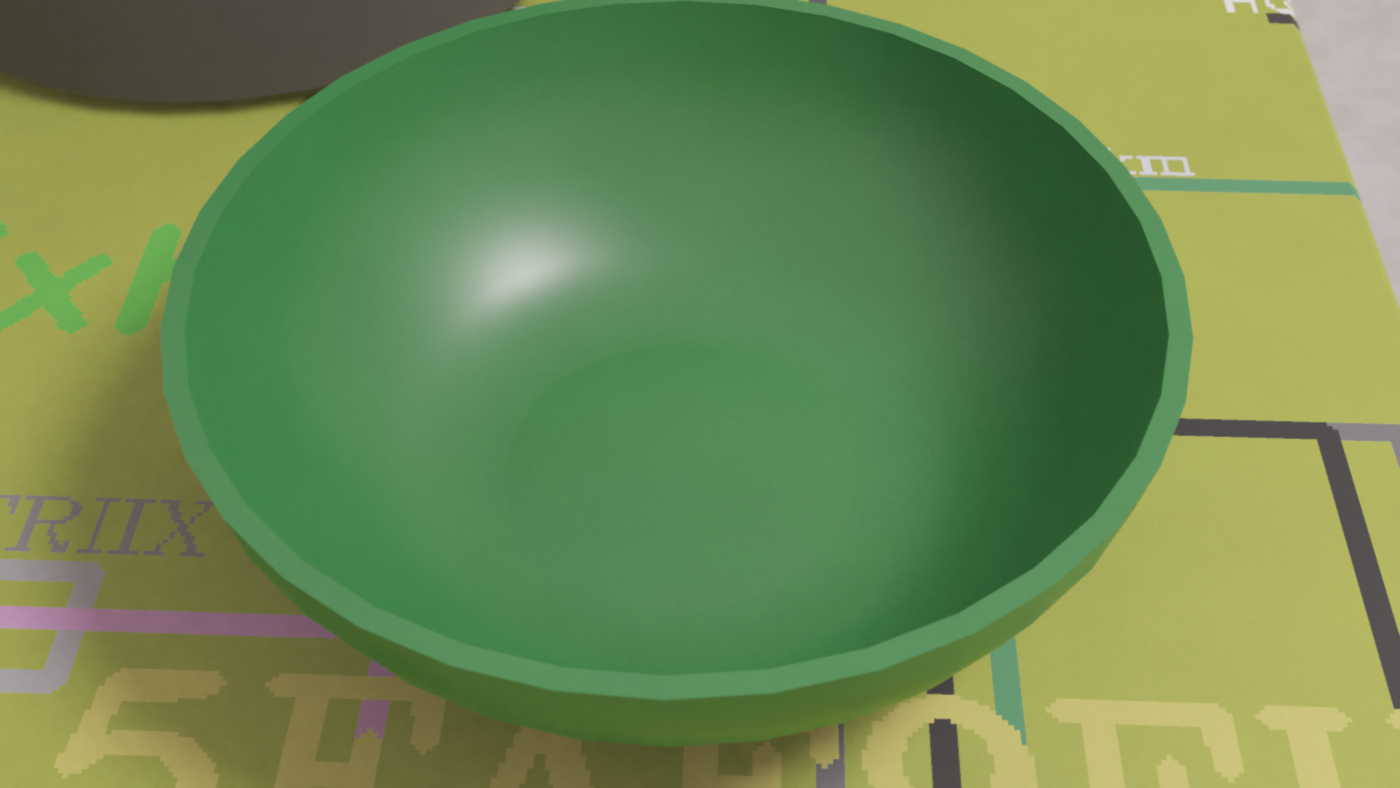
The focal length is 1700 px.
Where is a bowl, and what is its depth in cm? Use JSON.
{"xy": [676, 363], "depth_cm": 26.5}
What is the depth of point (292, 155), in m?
0.244
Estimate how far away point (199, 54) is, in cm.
30.5
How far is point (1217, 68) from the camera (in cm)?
32.6
